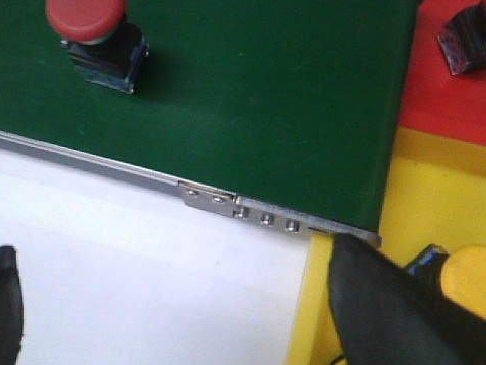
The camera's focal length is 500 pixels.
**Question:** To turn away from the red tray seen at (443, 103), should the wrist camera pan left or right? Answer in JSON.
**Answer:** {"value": "left"}

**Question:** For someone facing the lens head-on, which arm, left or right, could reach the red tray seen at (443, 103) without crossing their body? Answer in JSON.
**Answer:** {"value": "left"}

